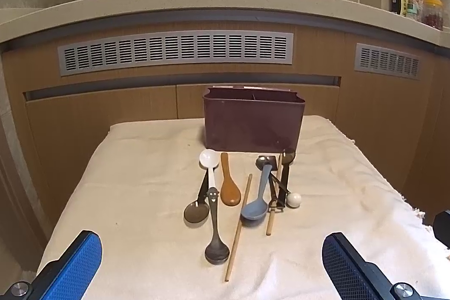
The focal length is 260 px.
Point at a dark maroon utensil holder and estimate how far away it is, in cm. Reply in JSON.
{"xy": [244, 117], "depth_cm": 46.2}
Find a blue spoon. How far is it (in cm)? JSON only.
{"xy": [256, 209], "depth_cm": 33.8}
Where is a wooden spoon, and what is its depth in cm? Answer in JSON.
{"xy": [230, 194], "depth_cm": 37.7}
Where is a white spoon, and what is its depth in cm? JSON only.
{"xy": [208, 157], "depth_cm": 46.0}
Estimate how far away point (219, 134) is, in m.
0.483
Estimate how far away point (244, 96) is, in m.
0.515
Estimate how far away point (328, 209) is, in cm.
34.4
